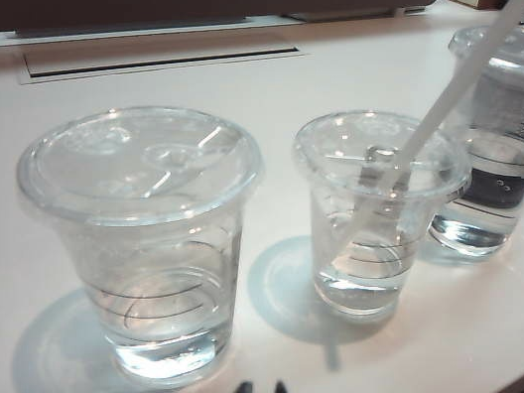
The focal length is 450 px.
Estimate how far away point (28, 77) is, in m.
0.552
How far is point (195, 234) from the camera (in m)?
0.174
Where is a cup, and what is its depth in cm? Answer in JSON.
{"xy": [143, 189], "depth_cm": 17.7}
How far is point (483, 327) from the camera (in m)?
0.292
